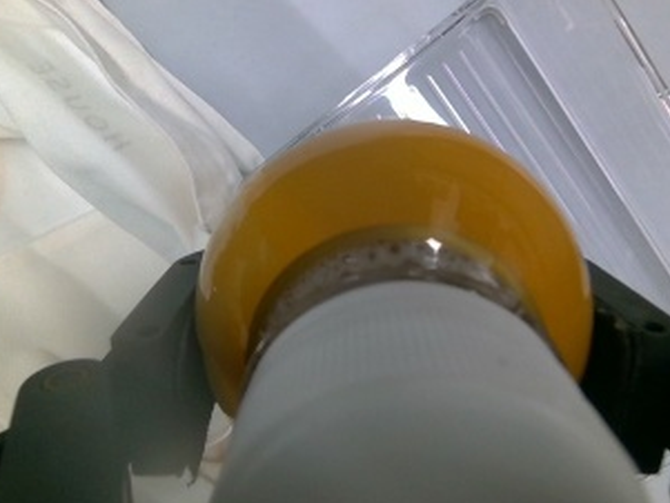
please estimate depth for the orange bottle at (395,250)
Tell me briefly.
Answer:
About 7.2cm.
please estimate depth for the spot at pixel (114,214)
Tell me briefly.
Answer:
About 21.7cm.
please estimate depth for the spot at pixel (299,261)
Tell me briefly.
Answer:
About 7.7cm.
